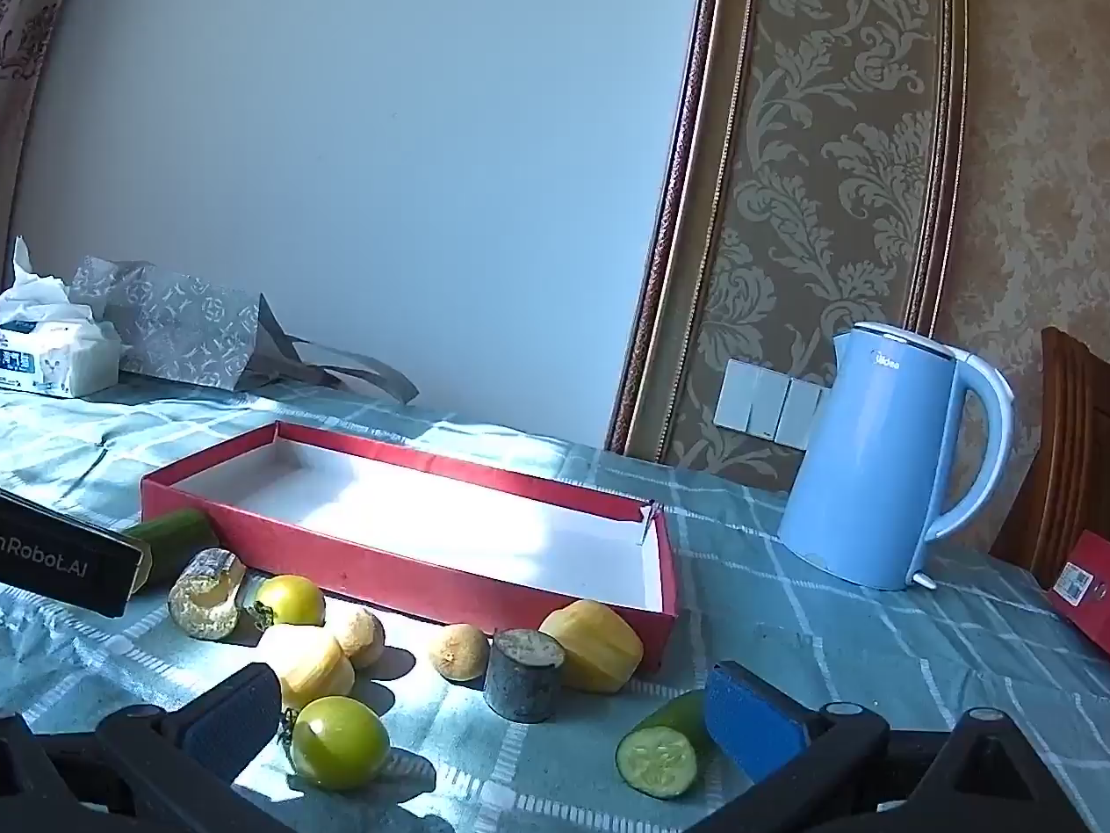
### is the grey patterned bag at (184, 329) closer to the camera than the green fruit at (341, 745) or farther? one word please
Farther.

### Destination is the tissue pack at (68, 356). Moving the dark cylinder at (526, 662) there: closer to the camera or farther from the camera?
Farther.

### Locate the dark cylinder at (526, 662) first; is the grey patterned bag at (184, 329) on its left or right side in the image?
Left.

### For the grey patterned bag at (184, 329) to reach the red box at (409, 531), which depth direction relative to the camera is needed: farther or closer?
Closer.

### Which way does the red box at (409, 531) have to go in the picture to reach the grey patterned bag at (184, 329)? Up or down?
Up.

